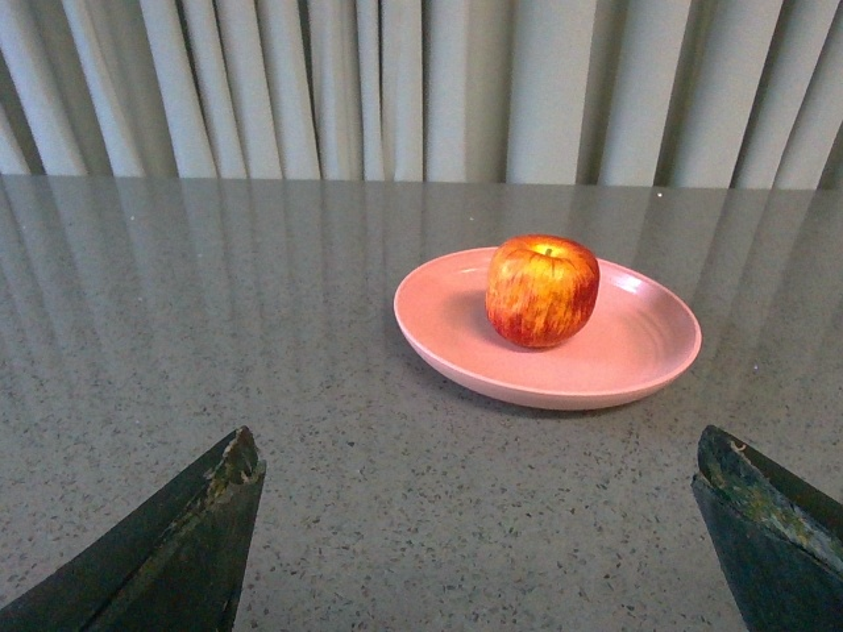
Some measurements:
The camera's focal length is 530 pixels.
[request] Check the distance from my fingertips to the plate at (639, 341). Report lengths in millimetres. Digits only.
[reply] 282
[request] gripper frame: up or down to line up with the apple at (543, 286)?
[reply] down
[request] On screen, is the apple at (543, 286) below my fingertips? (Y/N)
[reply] N
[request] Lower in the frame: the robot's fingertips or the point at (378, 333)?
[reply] the robot's fingertips
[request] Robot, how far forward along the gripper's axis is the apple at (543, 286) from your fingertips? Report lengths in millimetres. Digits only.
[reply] 196
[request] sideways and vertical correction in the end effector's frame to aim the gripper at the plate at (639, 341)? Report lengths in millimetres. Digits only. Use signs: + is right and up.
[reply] [137, -115]
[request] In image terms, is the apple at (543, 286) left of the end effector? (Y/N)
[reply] N
